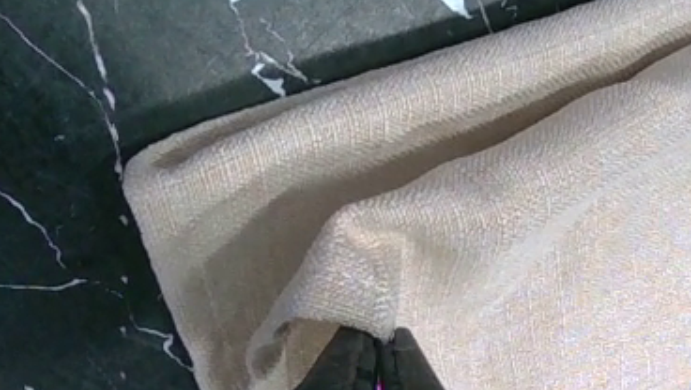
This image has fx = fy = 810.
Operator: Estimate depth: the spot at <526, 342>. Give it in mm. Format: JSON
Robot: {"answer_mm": 203}
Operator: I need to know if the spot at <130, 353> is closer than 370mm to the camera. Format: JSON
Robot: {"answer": true}
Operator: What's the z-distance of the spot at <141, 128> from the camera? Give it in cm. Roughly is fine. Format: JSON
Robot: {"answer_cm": 15}
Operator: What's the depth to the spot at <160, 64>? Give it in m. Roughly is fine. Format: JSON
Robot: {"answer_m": 0.15}
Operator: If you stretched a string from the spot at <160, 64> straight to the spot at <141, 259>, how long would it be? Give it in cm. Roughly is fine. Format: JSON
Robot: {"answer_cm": 4}
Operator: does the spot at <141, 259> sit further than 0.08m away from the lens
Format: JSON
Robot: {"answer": true}
